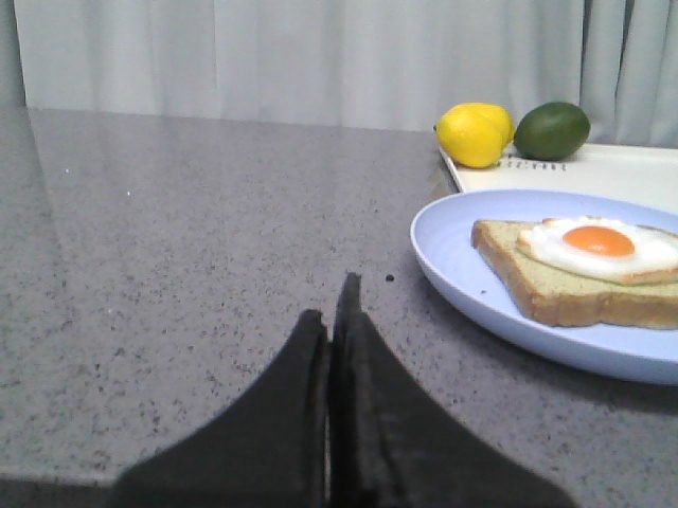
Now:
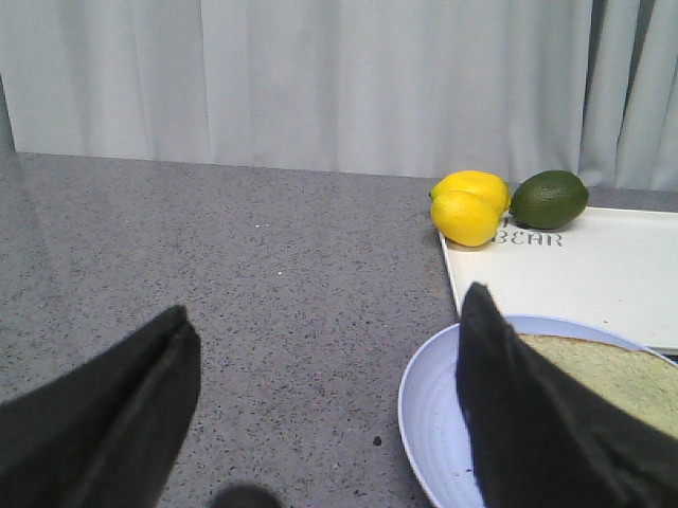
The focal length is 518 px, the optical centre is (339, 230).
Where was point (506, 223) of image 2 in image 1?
[510, 157]
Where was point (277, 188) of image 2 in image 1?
[283, 134]
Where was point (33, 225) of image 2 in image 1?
[43, 149]
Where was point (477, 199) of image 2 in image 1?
[482, 118]
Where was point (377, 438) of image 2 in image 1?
[389, 276]
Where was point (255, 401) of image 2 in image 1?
[266, 253]
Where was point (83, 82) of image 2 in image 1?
[96, 36]
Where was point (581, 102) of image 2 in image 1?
[578, 49]
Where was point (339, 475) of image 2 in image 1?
hidden
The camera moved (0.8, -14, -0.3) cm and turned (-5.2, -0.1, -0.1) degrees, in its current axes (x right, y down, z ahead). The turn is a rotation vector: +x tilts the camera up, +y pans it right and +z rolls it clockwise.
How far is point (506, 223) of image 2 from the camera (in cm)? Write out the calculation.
In image 1: (510, 157)
Lens distortion: small
Corrected for the turn = (510, 157) rotated by (5.2, 0.1, 0.1) degrees = (514, 109)
Shift in y = 109 − 223 = -114 px
Pixels from centre = 109 − 230 = -121 px
Depth = (focal length × move down − pixels from centre × move ahead) ÷ shift = (518 × (-14) − (-121) × (-0.3)) ÷ (-114) = (-7252 − 36.3) ÷ (-114) = -7288.3 ÷ (-114) = 63.9 cm
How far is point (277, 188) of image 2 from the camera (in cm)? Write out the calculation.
In image 1: (283, 134)
Lens distortion: small
Corrected for the turn = (283, 134) rotated by (5.2, 0.1, 0.1) degrees = (283, 84)
Shift in y = 84 − 188 = -104 px
Pixels from centre = 84 − 230 = -146 px
Depth = (focal length × move down − pixels from centre × move ahead) ÷ shift = (518 × (-14) − (-146) × (-0.3)) ÷ (-104) = (-7252 − 43.8) ÷ (-104) = -7295.8 ÷ (-104) = 70.2 cm
